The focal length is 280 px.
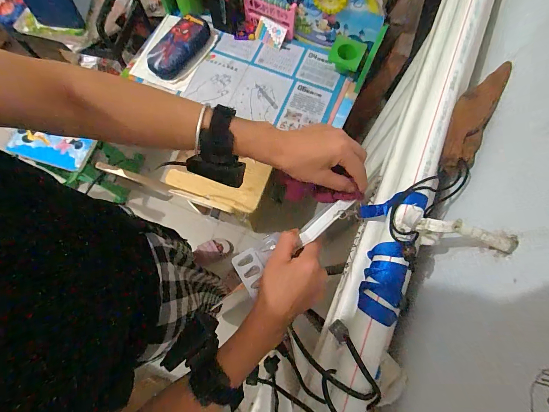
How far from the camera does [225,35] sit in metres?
0.892

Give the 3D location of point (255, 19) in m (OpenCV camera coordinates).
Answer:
(-0.058, -0.576, 0.871)

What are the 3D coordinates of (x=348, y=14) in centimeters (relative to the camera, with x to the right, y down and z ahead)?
(20.0, -51.4, 75.6)

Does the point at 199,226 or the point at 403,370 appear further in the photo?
the point at 199,226

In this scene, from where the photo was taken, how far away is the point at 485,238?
21.5 cm

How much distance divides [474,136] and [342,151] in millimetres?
142

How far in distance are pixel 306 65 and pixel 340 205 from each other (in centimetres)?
68.1

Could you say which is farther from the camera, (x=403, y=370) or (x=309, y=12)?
(x=309, y=12)

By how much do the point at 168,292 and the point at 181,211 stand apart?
2.999ft

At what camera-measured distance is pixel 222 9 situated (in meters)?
0.850

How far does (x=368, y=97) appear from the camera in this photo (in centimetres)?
84.9

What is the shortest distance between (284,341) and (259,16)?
2.991 ft

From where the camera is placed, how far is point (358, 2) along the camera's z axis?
28.43 inches

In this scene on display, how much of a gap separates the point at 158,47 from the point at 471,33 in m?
0.805

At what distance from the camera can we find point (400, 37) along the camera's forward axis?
2.509 feet

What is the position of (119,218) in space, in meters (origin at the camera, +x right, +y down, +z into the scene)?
(-0.213, 0.017, 0.388)

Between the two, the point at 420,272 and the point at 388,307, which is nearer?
the point at 388,307

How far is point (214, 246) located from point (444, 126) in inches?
42.57

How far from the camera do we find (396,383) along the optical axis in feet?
0.893

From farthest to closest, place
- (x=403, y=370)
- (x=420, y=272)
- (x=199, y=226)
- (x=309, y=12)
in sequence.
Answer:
(x=199, y=226) → (x=309, y=12) → (x=420, y=272) → (x=403, y=370)

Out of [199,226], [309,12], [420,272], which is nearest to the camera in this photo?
[420,272]

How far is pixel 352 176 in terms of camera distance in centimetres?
34.7

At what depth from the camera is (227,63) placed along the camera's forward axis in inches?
34.91
